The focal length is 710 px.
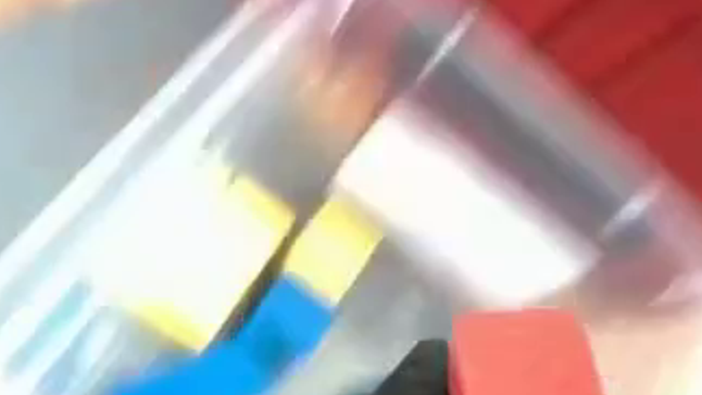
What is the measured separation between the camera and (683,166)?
0.30m

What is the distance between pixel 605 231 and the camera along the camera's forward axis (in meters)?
0.26

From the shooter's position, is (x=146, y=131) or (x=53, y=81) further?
(x=53, y=81)

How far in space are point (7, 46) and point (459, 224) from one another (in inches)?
8.41

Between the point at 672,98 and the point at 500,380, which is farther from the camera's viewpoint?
the point at 672,98

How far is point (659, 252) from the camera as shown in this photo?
0.26 metres

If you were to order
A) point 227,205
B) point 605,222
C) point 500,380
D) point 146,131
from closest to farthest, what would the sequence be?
point 500,380, point 146,131, point 605,222, point 227,205

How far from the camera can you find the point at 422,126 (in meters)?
0.28

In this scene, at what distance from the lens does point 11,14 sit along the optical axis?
336 mm

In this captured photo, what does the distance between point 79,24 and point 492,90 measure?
20.4 cm

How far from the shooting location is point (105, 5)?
0.35 metres

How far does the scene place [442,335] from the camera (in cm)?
36.7

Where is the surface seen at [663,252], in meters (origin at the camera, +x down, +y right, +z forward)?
(0.021, 0.118, 0.254)

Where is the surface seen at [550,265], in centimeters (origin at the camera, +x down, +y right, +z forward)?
(2.9, 8.6, 29.5)

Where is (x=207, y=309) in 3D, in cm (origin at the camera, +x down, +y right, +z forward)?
(4.9, -6.1, 30.8)

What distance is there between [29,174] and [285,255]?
0.376 ft

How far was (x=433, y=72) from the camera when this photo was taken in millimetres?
258

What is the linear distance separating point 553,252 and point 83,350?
20.1cm

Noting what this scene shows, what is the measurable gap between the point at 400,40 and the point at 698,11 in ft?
0.34

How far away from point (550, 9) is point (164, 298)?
203 mm

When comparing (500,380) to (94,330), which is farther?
(94,330)

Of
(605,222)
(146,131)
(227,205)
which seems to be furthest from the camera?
(227,205)

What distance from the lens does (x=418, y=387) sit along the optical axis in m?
0.09
